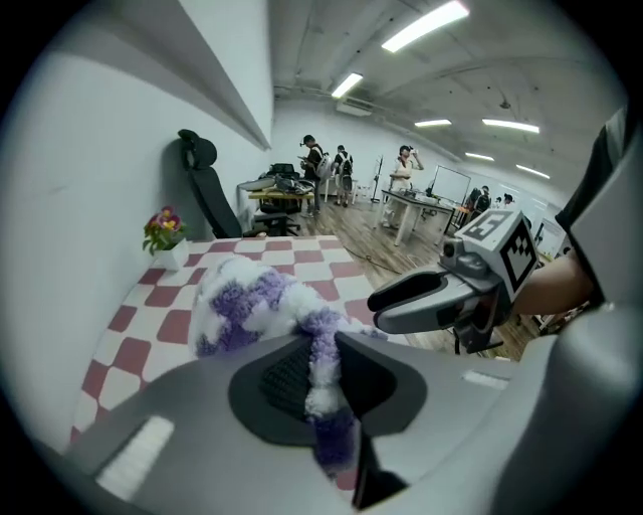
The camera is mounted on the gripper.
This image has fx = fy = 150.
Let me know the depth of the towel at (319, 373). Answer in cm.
9.2cm
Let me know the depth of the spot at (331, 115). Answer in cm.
351.4cm
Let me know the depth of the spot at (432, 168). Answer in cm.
445.6cm
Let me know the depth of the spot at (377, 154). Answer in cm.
438.8cm
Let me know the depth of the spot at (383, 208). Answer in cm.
300.2cm
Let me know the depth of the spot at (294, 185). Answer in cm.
138.0cm
